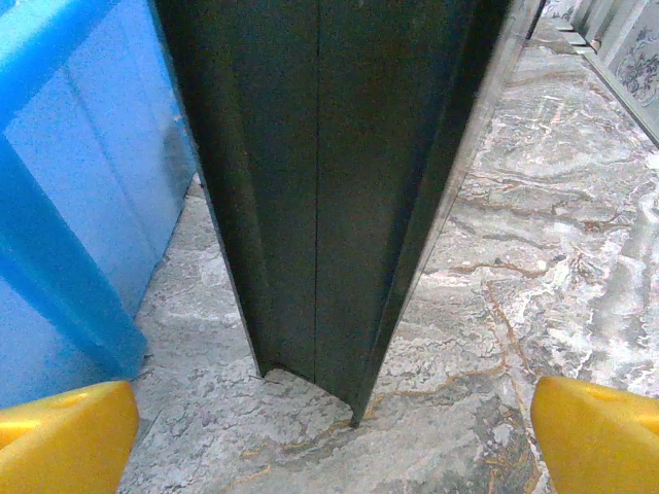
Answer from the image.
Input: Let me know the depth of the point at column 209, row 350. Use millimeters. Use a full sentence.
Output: The camera is separated from the point at column 209, row 350 by 162 mm.
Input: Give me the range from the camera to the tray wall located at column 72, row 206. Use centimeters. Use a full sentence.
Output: Relative to the camera, the tray wall located at column 72, row 206 sits at a depth of 11.8 cm.
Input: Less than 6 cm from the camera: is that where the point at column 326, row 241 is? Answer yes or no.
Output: No
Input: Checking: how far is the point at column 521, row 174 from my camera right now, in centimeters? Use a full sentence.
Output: Seen from the camera, the point at column 521, row 174 lies at a depth of 23.3 cm.
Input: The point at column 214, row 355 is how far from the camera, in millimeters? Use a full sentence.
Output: In camera coordinates, the point at column 214, row 355 has a depth of 161 mm.
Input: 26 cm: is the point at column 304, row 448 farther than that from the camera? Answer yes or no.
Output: No
